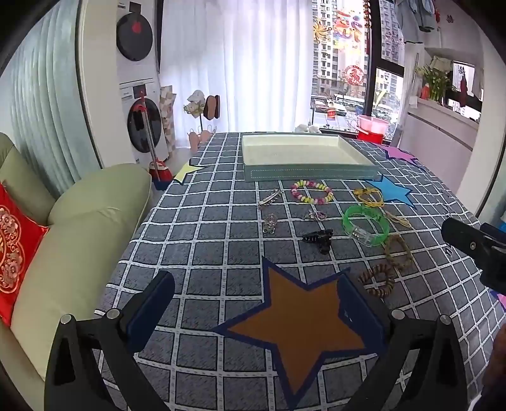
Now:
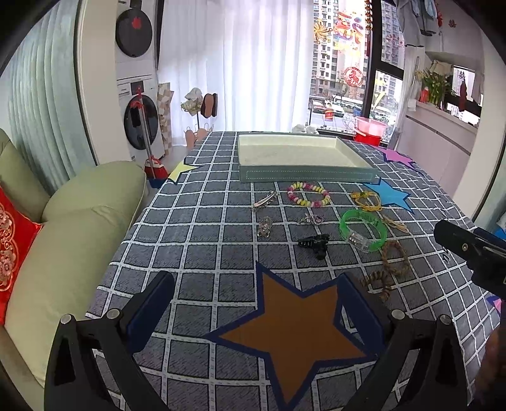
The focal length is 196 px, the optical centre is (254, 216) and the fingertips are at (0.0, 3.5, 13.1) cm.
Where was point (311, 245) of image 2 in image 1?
[315, 240]
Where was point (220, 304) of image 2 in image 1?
[228, 298]
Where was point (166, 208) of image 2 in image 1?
[173, 207]
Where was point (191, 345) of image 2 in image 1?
[200, 338]
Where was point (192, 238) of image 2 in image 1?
[199, 235]
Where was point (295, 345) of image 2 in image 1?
[301, 337]
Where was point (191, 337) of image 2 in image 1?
[200, 331]
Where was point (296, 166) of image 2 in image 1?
[300, 165]
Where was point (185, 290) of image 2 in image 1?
[193, 285]
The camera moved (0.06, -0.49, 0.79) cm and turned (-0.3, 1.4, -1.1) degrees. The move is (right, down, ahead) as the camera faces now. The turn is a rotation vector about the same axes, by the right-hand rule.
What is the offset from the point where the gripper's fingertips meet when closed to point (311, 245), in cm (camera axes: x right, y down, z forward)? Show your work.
Match in image 1: (315, 240)
Lens distortion: small
With the camera's turn undone = (315, 240) rotated by (0.3, -1.4, 1.1) degrees = (309, 240)
Shift in y = 240 − 245 = -5 px, too small to triangulate
Estimated depth ≈ 23.0 cm
Right of the camera ≈ 6.9 cm
Down from the camera ≈ 3.6 cm
Offset = (right, down, depth) − fingertips = (6.9, 3.6, 23.0) − (0.0, 3.5, 13.1) = (6.9, 0.1, 9.9) cm
If I closed now, would that point be between the fingertips? no
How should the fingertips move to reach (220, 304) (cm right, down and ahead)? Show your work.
Match in image 1: (228, 298)
Lens distortion: small
With the camera's turn undone = (228, 298) rotated by (0.3, -1.4, 1.1) degrees = (222, 297)
Shift in y = 297 − 304 = -7 px, too small to triangulate
Estimated depth ≈ 17.5 cm
Right of the camera ≈ -3.3 cm
Down from the camera ≈ 8.7 cm
Offset = (right, down, depth) − fingertips = (-3.3, 8.7, 17.5) − (0.0, 3.5, 13.1) = (-3.3, 5.2, 4.4) cm
If I closed now, would that point be between the fingertips? no
